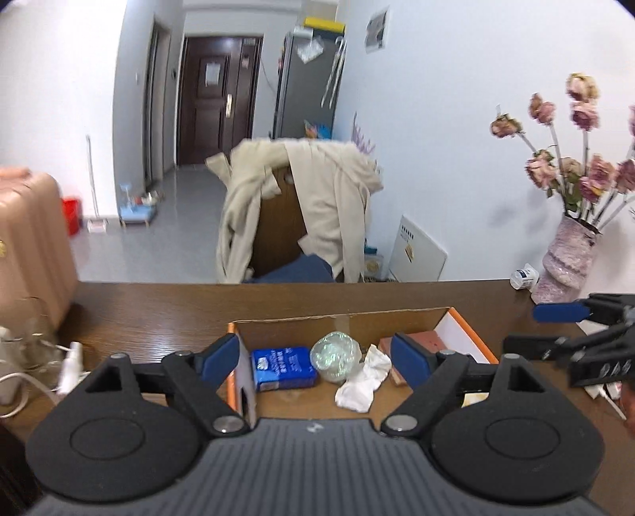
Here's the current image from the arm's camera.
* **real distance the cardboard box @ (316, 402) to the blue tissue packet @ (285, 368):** 6 centimeters.
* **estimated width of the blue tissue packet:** 7 centimeters.
